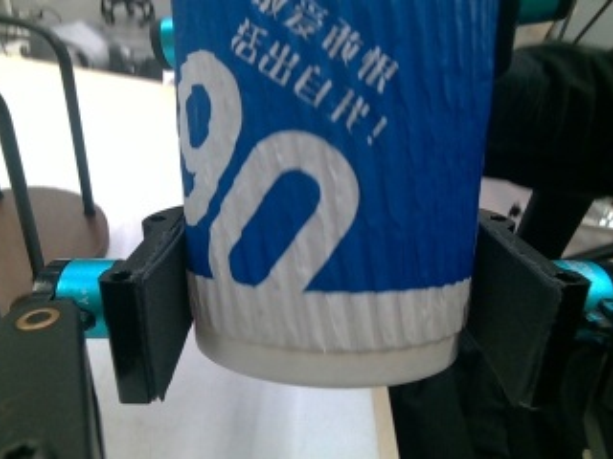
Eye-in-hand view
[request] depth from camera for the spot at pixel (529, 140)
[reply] 342 mm
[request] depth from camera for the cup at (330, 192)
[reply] 74 mm
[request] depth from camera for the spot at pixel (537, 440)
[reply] 273 mm
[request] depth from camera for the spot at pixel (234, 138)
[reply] 75 mm
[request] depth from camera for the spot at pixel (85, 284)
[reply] 77 mm
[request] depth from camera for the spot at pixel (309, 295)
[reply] 78 mm
